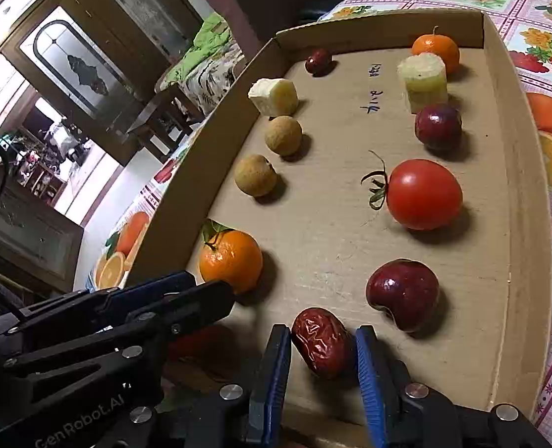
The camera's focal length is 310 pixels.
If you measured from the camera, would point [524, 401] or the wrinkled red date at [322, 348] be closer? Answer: point [524, 401]
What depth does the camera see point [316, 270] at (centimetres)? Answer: approx. 15.1 centimetres
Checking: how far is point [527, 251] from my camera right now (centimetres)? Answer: approx. 9.1 centimetres
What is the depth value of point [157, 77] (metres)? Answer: approx. 2.688 metres
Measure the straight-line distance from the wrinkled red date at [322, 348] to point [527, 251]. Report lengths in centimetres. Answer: approx. 9.2 centimetres
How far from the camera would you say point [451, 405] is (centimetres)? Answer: approx. 6.0 centimetres
